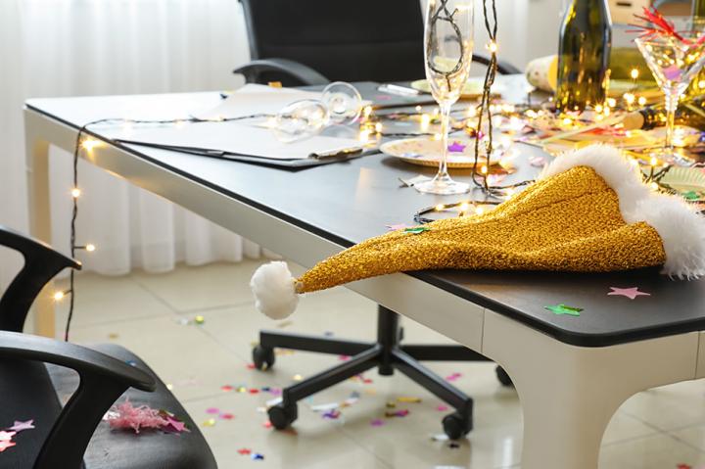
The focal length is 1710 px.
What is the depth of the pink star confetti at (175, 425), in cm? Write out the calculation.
Opposite edges: (166, 428), (187, 428)
Actual size ≈ 2.6 cm
Size in pixels = 187 - 166 = 21 px
Distance = focal length * actual size / size in pixels = 1710 * 2.6 / 21 = 211.7 cm
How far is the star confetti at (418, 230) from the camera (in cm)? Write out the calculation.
Opposite edges: (404, 232), (429, 228)
Actual size ≈ 2.8 cm
Size in pixels = sqrt((429 - 404)^2 + (232 - 228)^2) = 25 px
Distance = focal length * actual size / size in pixels = 1710 * 2.8 / 25 = 191.5 cm
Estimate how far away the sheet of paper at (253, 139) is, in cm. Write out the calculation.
Opposite edges: (112, 133), (363, 144)
Actual size ≈ 35.8 cm
Size in pixels = sqrt((363 - 112)^2 + (144 - 133)^2) = 251 px
Distance = focal length * actual size / size in pixels = 1710 * 35.8 / 251 = 243.9 cm
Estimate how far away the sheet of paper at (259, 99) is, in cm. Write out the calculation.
Opposite edges: (211, 107), (319, 98)
Actual size ≈ 17.7 cm
Size in pixels = sqrt((319 - 211)^2 + (107 - 98)^2) = 108 px
Distance = focal length * actual size / size in pixels = 1710 * 17.7 / 108 = 280.2 cm
